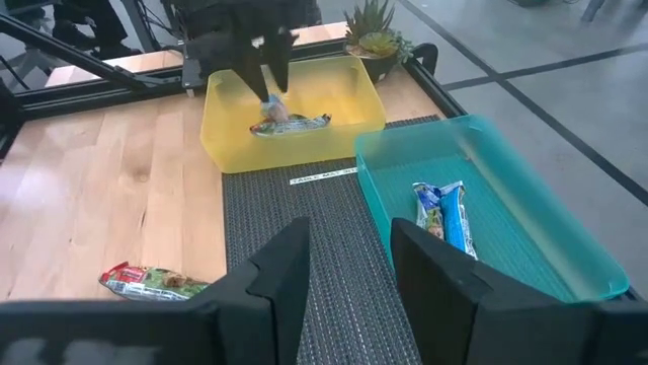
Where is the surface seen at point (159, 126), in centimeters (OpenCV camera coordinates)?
(-28.1, -9.6, 56.1)

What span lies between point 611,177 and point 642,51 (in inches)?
61.30

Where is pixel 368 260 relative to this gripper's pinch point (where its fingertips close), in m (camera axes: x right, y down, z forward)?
(0.042, 0.071, 0.268)

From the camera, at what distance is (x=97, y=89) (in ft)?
1.989

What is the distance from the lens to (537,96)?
6.651 ft

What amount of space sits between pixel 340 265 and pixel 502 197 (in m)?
0.236

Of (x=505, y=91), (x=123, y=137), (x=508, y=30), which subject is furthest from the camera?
(x=508, y=30)

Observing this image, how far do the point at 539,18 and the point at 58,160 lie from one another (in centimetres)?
356.7

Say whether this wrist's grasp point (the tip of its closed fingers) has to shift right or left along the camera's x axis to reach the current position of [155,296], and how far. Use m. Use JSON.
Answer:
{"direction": "left", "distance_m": 0.183}

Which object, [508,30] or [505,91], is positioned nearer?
[505,91]

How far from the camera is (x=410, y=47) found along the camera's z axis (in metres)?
0.619

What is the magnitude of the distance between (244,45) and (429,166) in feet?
0.970

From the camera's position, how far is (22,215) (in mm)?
439

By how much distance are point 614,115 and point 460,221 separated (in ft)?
7.175

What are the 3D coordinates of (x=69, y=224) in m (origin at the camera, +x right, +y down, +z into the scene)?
(-0.333, 0.055, 0.426)

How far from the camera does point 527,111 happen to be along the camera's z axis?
1.933m

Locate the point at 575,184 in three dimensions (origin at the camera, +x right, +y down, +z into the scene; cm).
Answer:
(119.2, 0.8, 152.8)

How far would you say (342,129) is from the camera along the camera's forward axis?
1.457ft

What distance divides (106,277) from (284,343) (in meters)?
0.364

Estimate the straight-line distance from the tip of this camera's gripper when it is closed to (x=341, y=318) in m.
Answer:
0.255

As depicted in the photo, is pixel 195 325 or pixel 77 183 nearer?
pixel 195 325

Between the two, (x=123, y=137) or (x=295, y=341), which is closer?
(x=295, y=341)

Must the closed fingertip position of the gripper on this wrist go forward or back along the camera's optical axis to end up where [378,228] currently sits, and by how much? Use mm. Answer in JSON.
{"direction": "forward", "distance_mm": 288}

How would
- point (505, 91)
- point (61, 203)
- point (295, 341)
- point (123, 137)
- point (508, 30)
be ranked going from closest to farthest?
point (295, 341), point (61, 203), point (123, 137), point (505, 91), point (508, 30)

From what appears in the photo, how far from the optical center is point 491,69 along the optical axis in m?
2.286

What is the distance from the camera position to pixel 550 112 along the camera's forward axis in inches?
75.45

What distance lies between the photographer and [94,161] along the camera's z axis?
50.5cm
